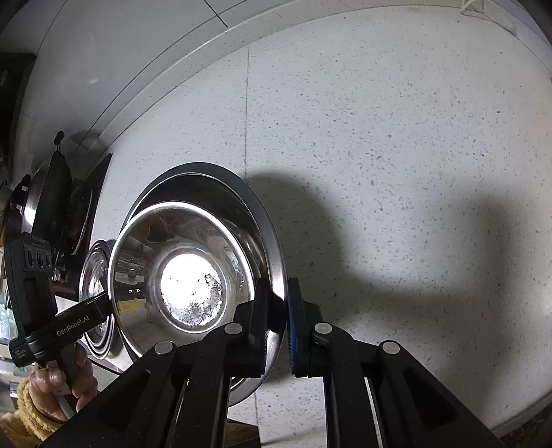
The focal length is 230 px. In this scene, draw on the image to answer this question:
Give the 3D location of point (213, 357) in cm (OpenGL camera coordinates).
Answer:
(-2.0, -4.2, -6.0)

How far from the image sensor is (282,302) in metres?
0.109

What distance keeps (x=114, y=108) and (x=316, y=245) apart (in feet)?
2.068

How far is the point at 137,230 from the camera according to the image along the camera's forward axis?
151 millimetres

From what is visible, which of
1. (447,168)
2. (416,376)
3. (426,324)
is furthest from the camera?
(447,168)

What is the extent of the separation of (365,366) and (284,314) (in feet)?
0.172

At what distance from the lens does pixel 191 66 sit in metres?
0.369

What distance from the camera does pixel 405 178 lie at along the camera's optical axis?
14.9cm

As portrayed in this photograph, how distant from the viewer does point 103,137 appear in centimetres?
49.2

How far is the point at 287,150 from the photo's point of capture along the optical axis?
0.205 metres

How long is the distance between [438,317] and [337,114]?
0.632ft

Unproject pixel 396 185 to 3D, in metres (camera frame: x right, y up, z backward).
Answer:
(0.091, 0.029, -0.151)

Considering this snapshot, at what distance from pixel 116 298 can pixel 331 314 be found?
174mm

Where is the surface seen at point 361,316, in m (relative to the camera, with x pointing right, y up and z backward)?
(0.058, -0.063, -0.135)

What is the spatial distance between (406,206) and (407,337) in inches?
3.65

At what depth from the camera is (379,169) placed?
6.31 inches

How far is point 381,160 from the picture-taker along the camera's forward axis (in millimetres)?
161

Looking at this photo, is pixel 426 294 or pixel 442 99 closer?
pixel 426 294

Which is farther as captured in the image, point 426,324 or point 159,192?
point 159,192

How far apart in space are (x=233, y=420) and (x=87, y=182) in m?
0.737

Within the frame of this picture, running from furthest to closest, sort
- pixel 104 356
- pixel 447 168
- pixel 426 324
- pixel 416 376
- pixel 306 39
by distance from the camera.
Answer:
pixel 306 39, pixel 104 356, pixel 447 168, pixel 426 324, pixel 416 376

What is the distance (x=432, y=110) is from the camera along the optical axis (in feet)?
0.494

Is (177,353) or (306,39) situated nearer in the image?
(177,353)
